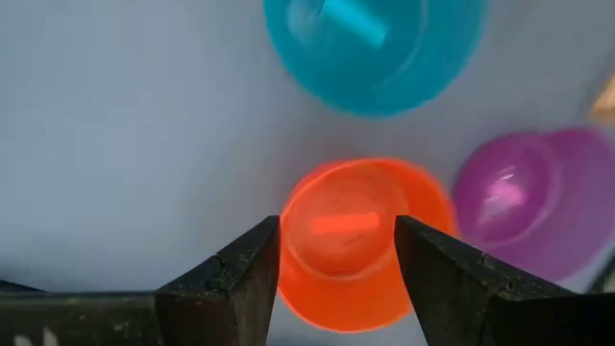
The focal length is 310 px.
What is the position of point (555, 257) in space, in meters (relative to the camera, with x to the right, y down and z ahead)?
(0.235, 0.077, 0.294)

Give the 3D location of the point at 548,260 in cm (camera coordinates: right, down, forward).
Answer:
(22.7, 8.0, 29.3)

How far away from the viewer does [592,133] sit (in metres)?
0.273

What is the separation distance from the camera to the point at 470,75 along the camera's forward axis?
234 mm

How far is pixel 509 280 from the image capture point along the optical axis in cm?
6.2

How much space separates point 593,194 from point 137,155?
38.7 cm

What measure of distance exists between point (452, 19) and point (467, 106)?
6.4 cm

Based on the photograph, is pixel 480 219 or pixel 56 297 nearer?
pixel 56 297

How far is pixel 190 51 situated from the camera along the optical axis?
0.625ft

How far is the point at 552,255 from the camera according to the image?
293 millimetres

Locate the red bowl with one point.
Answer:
[360,239]

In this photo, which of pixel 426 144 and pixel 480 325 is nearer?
pixel 480 325

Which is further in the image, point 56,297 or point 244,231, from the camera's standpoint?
point 244,231

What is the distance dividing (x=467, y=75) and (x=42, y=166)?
295 millimetres

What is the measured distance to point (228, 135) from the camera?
20.9cm

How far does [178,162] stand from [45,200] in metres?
0.084

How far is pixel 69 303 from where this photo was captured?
35 millimetres

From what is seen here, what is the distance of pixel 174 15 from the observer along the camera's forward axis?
0.602 feet
